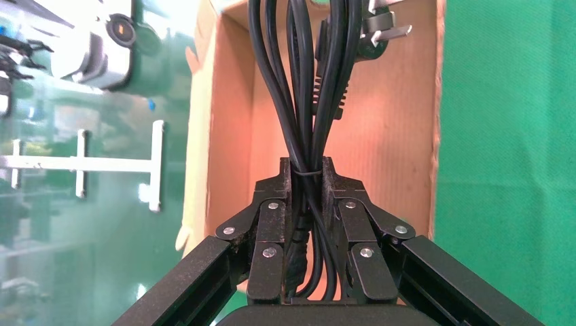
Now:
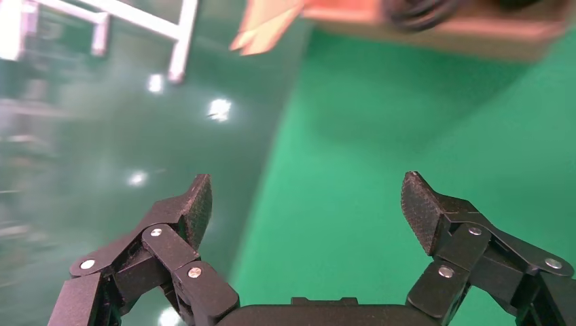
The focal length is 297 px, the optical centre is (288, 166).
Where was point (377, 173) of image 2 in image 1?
out of view
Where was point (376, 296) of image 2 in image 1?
out of view
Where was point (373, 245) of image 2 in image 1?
out of view
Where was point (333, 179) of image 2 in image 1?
out of view
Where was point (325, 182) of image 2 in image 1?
out of view
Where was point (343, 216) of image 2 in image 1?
out of view
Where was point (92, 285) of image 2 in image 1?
on the gripper
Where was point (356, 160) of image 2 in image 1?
out of view
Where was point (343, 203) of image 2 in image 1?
out of view
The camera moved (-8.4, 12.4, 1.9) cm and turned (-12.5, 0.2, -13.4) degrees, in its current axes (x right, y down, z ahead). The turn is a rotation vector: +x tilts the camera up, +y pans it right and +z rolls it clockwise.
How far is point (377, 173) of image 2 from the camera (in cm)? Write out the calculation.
Match in image 1: out of view, so can't triangulate
Depth by eye ≈ 28.1 cm
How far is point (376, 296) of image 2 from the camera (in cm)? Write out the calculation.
Match in image 1: out of view, so can't triangulate
Depth by eye ≈ 28.2 cm
